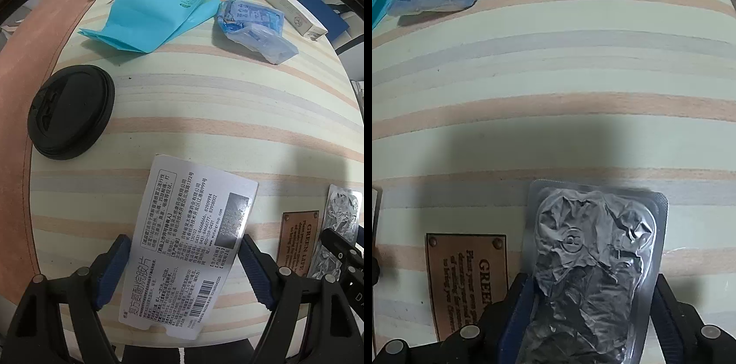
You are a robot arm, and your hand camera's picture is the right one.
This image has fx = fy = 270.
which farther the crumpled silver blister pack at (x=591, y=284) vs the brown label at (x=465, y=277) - The brown label.
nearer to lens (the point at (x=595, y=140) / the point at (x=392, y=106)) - The point at (x=595, y=140).
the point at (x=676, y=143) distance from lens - 124 mm.
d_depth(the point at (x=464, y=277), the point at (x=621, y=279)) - 27 mm.
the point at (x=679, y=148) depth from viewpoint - 124 mm.
